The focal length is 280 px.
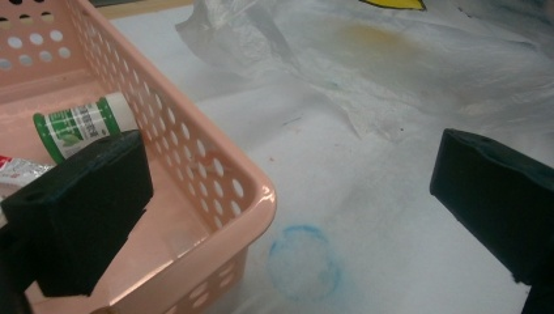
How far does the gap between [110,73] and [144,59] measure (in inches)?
3.18

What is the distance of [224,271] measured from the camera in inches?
5.24

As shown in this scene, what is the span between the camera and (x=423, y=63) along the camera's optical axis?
37.4cm

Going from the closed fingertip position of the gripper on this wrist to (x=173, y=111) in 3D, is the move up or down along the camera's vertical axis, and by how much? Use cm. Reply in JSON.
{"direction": "up", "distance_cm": 1.9}

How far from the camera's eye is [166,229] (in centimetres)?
18.0

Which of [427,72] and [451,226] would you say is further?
[427,72]

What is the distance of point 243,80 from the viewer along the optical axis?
0.303 metres

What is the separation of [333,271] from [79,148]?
18.3 cm

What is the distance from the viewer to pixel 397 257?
0.614 ft

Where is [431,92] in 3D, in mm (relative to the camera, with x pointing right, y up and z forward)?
(179, 75, 327)

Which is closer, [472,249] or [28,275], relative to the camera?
[28,275]

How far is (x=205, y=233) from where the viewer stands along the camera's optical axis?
181 millimetres

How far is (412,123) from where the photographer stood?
0.935ft

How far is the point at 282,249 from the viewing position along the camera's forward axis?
0.182m

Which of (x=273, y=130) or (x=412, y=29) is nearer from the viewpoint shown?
(x=273, y=130)

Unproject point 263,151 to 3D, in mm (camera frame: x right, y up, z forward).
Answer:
(-12, 5, 239)

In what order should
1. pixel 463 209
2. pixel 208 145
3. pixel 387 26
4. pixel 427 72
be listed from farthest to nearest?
pixel 387 26 > pixel 427 72 > pixel 208 145 > pixel 463 209

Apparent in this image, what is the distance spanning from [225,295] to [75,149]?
5.32 inches

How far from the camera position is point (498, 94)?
0.337 meters

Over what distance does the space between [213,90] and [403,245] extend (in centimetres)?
21.7

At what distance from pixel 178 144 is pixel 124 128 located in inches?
2.43

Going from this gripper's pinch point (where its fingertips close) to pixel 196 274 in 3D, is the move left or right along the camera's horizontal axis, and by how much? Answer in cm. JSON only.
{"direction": "left", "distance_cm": 2.9}

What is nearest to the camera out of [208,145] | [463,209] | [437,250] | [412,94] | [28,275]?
[28,275]

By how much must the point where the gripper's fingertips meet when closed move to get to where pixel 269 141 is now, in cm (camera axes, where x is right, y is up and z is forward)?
(-1.1, 0.9, 13.9)

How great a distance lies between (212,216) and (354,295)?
0.096 m

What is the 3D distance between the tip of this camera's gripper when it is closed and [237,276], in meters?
0.089

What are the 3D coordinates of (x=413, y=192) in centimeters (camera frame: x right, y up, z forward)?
(10.9, -2.8, 22.6)
